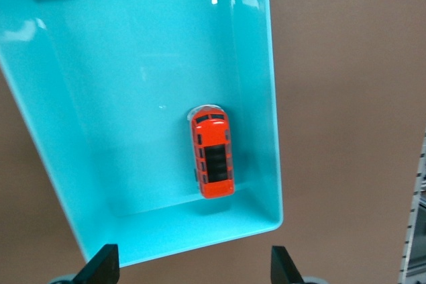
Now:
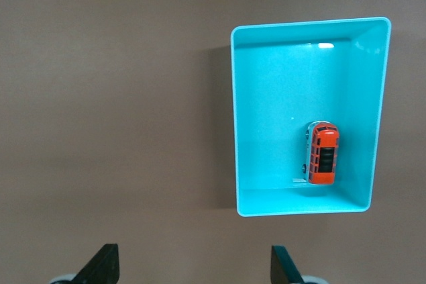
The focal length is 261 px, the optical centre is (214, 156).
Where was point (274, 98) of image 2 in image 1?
[129, 79]
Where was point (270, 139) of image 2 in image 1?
[139, 142]
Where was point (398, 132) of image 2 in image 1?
[312, 107]
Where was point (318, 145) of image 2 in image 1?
[201, 144]
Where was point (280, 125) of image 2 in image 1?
[149, 118]
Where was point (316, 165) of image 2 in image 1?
[205, 173]
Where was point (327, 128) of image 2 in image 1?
[209, 117]
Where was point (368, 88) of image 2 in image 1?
[256, 49]
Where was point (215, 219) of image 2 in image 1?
hidden
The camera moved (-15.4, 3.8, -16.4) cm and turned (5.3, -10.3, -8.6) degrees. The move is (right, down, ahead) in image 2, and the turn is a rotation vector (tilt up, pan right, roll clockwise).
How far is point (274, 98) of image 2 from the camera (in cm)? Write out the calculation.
Match in image 1: (129, 79)
Lens distortion: small
Corrected for the turn = (129, 79) rotated by (-5.3, 10.3, 8.6) degrees = (190, 99)
Shift in x = 190 - 274 = -84 px
Pixels from centre = 190 - 214 = -24 px
Depth = (focal length * move right - pixels from centre * move ahead) / shift = (261 * (-15.4) - (-24) * (-16.4)) / (-84) = (-4019.4 - 393.6) / (-84) = -4413 / (-84) = 52.5 cm
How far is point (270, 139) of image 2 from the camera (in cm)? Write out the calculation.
Match in image 1: (139, 142)
Lens distortion: small
Corrected for the turn = (139, 142) rotated by (-5.3, 10.3, 8.6) degrees = (189, 159)
Shift in x = 189 - 270 = -81 px
Pixels from centre = 189 - 214 = -25 px
Depth = (focal length * move right - pixels from centre * move ahead) / shift = (261 * (-15.4) - (-25) * (-16.4)) / (-81) = (-4019.4 - 410) / (-81) = -4429.4 / (-81) = 54.7 cm
